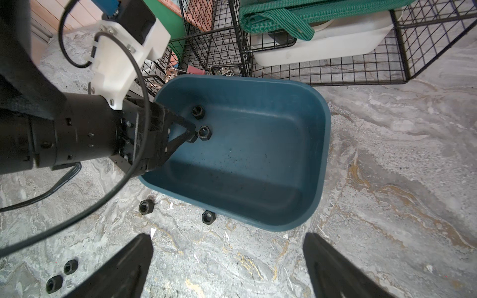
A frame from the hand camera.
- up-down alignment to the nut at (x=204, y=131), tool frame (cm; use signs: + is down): 2.1
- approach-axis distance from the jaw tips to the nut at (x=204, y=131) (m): 0.211
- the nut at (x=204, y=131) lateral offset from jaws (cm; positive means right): -4.6
